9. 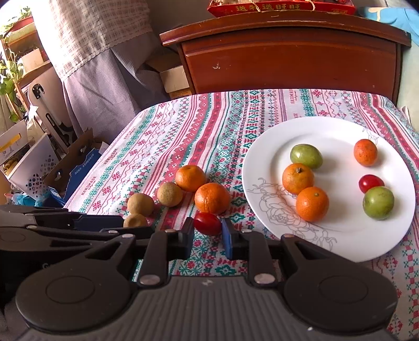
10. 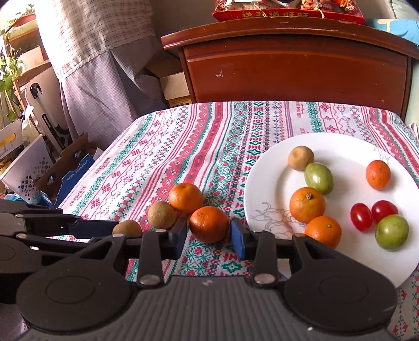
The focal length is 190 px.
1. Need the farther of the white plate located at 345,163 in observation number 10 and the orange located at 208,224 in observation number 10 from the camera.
The white plate
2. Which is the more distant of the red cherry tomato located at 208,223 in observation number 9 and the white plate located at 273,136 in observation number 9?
The white plate
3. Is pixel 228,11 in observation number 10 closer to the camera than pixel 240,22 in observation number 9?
Nope
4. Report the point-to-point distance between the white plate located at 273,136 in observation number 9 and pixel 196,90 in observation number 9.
About 235 millimeters
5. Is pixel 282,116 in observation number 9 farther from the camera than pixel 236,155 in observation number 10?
Yep
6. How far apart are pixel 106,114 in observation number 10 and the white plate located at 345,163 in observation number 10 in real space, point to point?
About 593 millimeters
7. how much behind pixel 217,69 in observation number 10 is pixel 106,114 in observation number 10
About 195 millimeters
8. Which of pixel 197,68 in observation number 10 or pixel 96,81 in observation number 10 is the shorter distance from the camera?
Pixel 197,68 in observation number 10
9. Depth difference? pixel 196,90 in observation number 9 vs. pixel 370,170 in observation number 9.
About 229 millimeters
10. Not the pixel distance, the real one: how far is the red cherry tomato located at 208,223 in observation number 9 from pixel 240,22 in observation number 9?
About 311 millimeters
